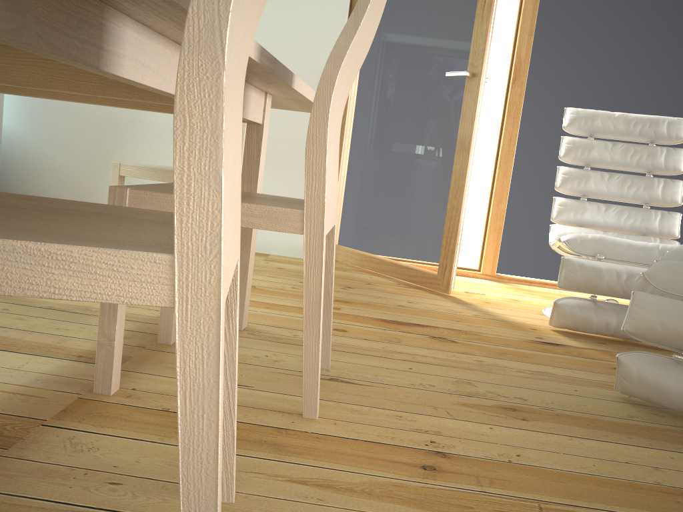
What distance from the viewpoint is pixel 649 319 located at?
1.54 meters

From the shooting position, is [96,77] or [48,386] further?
[96,77]

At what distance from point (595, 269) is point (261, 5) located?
5.93 feet

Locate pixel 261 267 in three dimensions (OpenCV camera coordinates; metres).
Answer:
(-0.39, 0.14, 2.90)

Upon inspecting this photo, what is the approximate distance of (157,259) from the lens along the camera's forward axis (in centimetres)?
53

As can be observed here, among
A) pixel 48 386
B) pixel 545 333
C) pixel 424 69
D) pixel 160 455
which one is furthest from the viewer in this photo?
pixel 424 69

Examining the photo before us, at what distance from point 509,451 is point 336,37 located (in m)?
2.48

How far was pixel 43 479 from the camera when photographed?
3.01ft

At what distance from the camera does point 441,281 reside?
2746 mm

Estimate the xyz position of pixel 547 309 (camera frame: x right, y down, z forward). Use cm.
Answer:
(93, 32, 267)

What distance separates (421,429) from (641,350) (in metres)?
1.32

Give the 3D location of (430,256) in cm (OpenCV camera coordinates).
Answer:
(42, 9, 282)

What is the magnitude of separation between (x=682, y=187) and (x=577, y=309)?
3.26ft

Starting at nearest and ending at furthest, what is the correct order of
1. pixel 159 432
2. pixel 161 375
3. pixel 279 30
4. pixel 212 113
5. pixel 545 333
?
pixel 212 113, pixel 159 432, pixel 161 375, pixel 545 333, pixel 279 30

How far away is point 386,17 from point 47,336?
229cm

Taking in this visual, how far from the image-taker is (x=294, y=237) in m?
3.29

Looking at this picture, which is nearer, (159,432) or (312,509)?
(312,509)

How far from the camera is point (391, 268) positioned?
299cm

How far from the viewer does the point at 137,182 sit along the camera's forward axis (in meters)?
3.32

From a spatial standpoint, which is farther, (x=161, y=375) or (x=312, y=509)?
(x=161, y=375)

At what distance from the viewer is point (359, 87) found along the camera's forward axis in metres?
3.20

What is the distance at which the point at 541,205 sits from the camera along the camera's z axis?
10.9 feet

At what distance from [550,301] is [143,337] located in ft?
6.80
